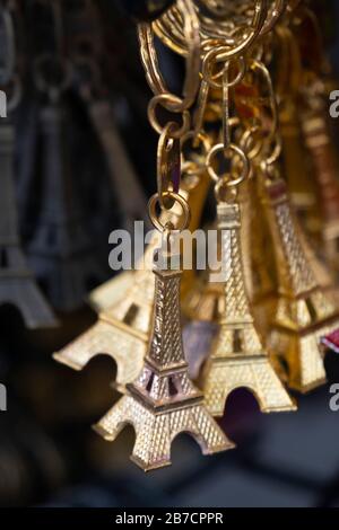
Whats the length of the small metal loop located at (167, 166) 16 millimeters.
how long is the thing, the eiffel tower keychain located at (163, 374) 52 millimeters.
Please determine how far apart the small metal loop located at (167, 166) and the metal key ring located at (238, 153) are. 17 millimeters.
